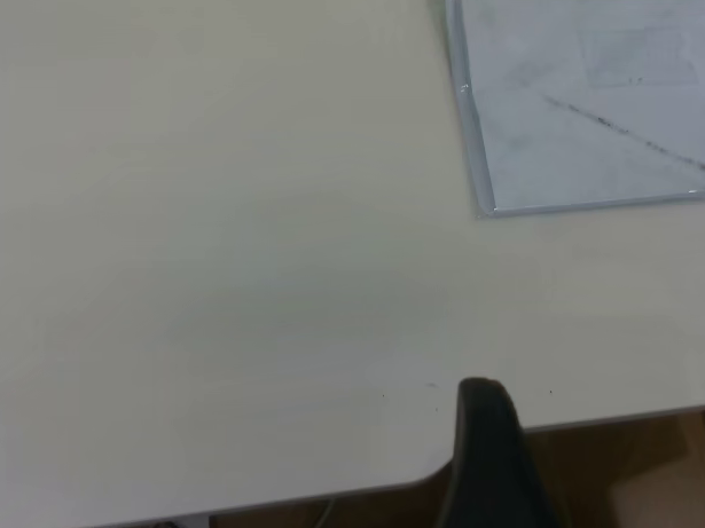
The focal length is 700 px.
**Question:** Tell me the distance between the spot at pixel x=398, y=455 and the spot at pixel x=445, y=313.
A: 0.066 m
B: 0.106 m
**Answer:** B

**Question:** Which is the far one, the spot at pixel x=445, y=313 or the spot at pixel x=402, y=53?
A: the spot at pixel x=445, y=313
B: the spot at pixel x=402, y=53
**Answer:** B

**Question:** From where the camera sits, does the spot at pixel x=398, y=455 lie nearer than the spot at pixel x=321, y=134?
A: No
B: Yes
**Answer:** B

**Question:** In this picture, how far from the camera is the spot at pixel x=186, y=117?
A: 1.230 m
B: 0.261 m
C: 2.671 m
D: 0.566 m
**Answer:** D

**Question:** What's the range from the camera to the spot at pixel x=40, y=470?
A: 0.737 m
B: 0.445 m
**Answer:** B

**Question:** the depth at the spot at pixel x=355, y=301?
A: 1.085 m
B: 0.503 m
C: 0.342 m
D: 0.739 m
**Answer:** B

